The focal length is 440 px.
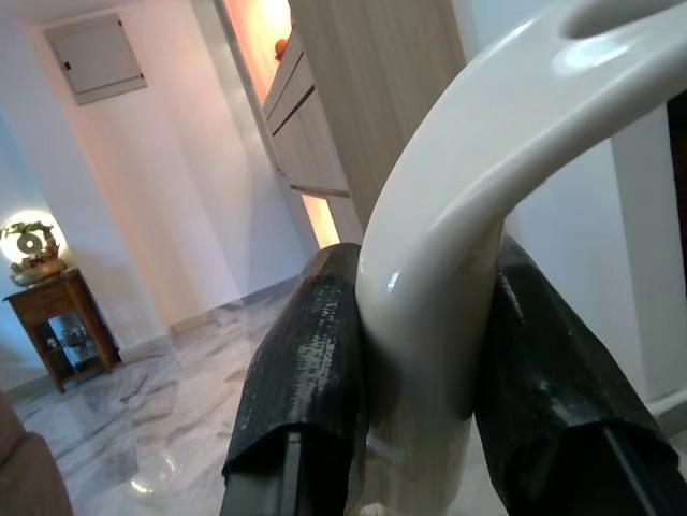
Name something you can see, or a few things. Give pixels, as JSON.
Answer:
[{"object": "white grip", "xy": [473, 269]}]

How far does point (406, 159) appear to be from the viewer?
0.208 ft

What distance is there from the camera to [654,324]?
3.286ft

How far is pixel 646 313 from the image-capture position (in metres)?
0.990

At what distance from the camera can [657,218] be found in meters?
0.941

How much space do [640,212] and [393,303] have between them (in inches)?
42.44

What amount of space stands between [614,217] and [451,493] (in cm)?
103.8

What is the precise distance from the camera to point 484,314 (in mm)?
64

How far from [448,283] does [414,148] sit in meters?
0.020

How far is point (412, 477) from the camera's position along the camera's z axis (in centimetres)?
8.4

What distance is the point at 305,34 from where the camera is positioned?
1.165 meters

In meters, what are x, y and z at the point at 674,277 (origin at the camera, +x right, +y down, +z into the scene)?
(0.756, 0.056, 0.985)

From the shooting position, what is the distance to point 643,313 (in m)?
0.988

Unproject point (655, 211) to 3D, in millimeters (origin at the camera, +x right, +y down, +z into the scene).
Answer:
(677, -91, 936)

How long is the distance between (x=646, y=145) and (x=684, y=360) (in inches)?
21.36
